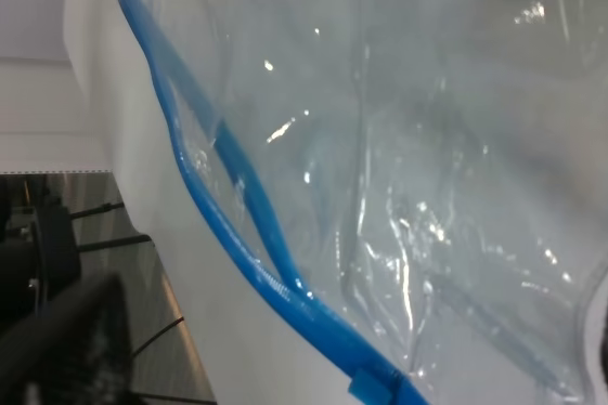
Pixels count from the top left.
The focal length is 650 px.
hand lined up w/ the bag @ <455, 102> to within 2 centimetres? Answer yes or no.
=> no
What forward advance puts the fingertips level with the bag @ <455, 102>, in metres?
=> 0.106 metres
